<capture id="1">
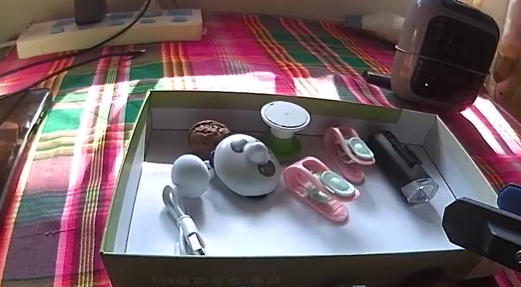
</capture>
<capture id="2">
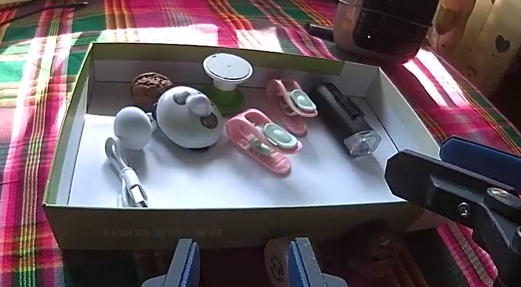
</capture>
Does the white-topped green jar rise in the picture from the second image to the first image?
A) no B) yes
A
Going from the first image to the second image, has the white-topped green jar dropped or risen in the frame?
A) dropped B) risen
B
